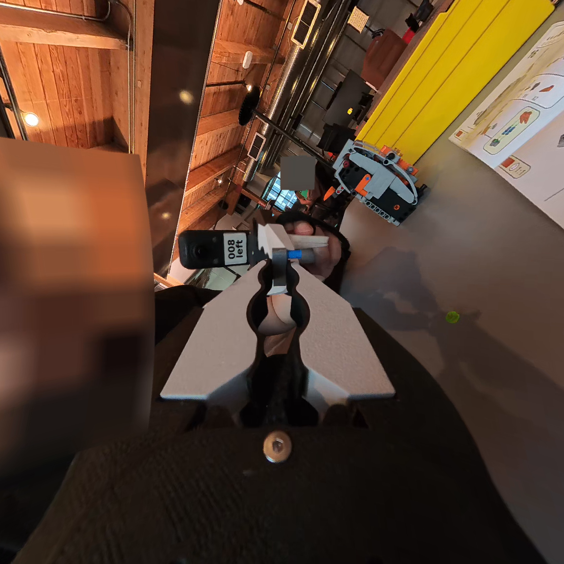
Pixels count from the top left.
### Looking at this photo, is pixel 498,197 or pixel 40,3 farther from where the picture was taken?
pixel 40,3

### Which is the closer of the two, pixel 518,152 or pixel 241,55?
pixel 518,152

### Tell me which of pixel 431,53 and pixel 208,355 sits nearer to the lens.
pixel 208,355

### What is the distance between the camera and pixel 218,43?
3.756 m

